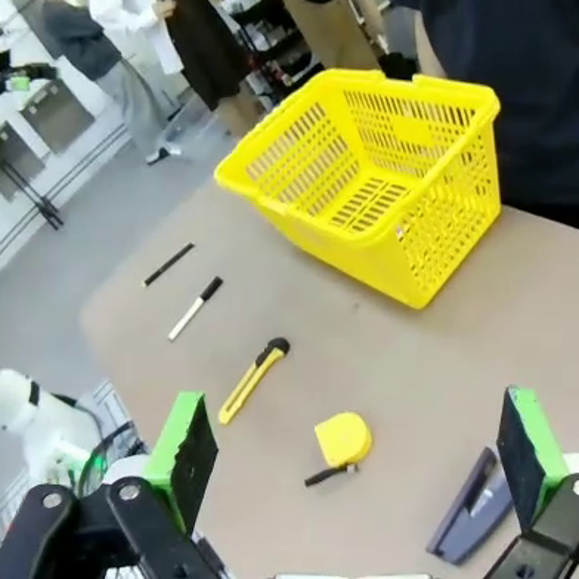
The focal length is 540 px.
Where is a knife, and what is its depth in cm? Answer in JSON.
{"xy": [254, 380], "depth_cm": 71.0}
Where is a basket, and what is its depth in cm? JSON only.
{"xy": [439, 247], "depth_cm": 63.8}
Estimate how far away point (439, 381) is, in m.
0.600
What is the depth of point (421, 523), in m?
0.492
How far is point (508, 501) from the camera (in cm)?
44.5
